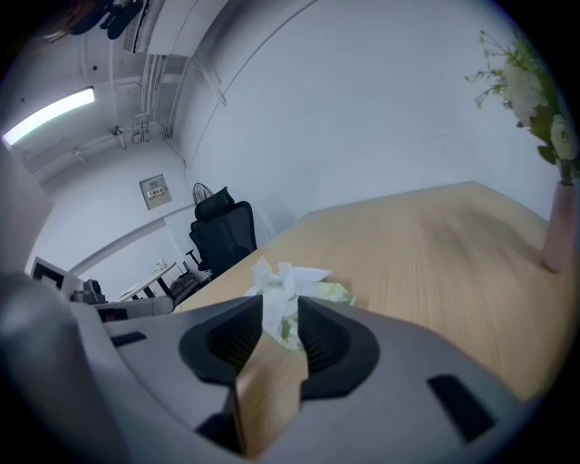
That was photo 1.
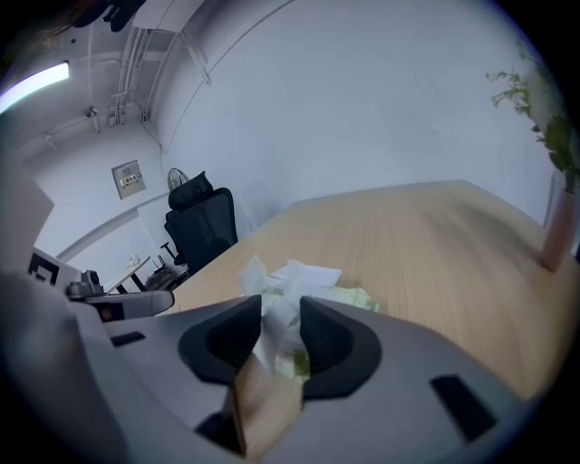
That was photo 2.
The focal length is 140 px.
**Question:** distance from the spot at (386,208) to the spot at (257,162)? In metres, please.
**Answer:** Between the spot at (386,208) and the spot at (257,162), the distance is 0.891 m.

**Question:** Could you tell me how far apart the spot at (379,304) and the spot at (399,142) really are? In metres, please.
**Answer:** The real-world distance between the spot at (379,304) and the spot at (399,142) is approximately 0.744 m.

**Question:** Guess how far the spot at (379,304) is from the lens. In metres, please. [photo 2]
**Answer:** The camera sees the spot at (379,304) at a depth of 0.149 m.

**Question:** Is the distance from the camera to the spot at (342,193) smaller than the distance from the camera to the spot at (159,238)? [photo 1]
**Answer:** yes

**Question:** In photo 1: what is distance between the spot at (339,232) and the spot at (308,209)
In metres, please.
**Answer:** The distance of the spot at (339,232) from the spot at (308,209) is about 0.572 m.

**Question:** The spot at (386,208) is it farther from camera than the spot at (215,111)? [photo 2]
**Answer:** no

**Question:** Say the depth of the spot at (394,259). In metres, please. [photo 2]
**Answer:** Along the camera's viewing axis, the spot at (394,259) is 0.202 m out.

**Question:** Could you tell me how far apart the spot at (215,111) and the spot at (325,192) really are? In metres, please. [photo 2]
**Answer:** The real-world distance between the spot at (215,111) and the spot at (325,192) is approximately 1.167 m.

